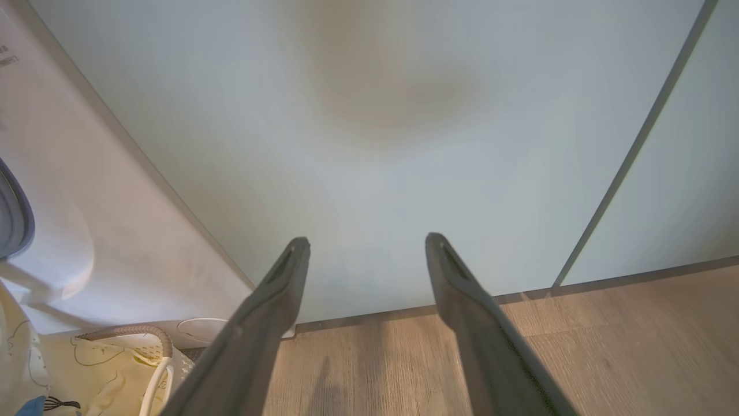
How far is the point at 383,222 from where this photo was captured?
28.6cm

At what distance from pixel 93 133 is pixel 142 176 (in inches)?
1.72

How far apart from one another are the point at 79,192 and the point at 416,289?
37.5cm

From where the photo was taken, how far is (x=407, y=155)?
0.751 feet

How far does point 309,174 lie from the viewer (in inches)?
9.24

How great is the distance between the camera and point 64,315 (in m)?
0.376

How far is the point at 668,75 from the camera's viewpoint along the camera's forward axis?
7.77 inches

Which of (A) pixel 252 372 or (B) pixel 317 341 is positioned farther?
(B) pixel 317 341

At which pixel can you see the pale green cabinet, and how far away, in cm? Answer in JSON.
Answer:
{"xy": [376, 144], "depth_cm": 21.9}

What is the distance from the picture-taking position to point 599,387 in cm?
38.5

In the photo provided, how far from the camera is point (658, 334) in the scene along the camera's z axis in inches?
16.28

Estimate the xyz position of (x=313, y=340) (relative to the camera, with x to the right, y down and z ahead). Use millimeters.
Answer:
(-98, 234, 500)

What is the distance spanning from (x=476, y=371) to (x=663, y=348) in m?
0.566

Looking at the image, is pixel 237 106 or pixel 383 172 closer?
pixel 237 106

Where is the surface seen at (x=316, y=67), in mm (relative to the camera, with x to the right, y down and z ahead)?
(-33, -88, 175)

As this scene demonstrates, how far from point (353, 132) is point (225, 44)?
9.6 centimetres

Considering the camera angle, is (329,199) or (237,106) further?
(329,199)

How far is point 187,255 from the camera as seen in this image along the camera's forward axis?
30.0 cm
